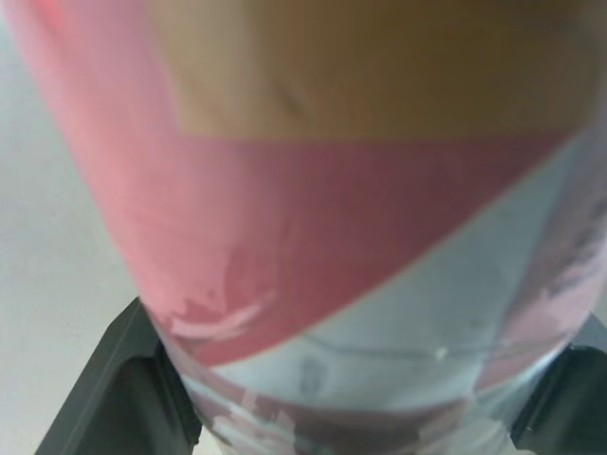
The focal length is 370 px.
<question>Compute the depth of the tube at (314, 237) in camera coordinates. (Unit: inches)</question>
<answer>2.0</answer>
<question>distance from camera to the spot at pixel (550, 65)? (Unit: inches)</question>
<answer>1.9</answer>
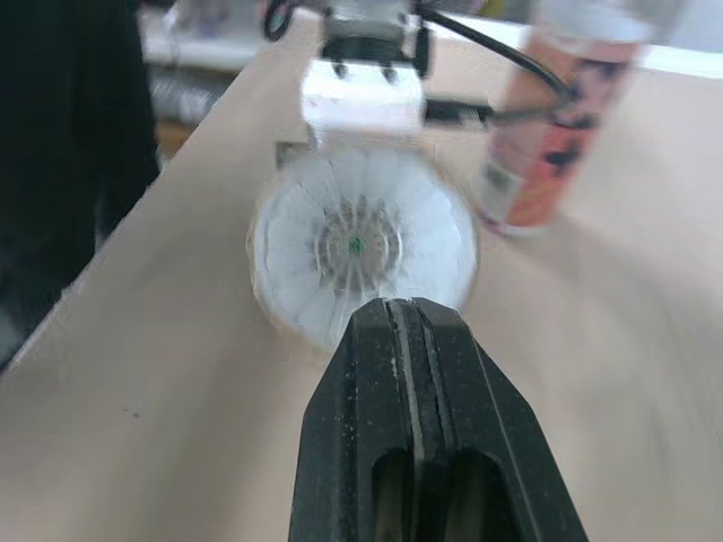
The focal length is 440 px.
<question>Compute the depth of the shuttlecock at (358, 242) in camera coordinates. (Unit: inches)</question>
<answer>6.7</answer>
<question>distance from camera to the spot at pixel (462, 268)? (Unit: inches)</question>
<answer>6.6</answer>
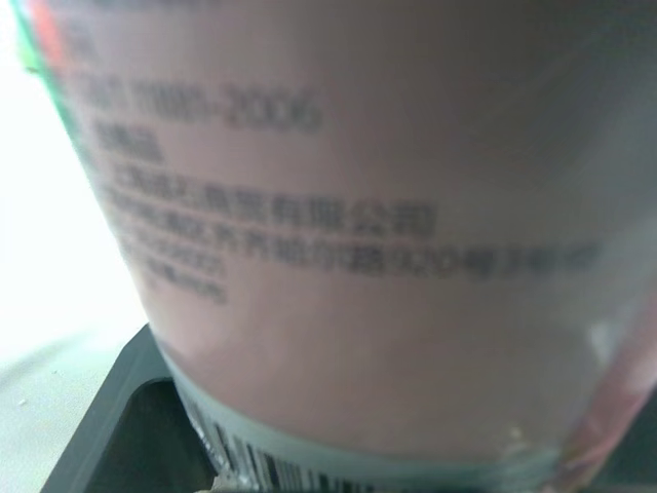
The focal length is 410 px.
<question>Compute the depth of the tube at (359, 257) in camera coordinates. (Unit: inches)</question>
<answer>1.7</answer>
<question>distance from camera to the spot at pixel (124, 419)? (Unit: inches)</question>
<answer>2.4</answer>
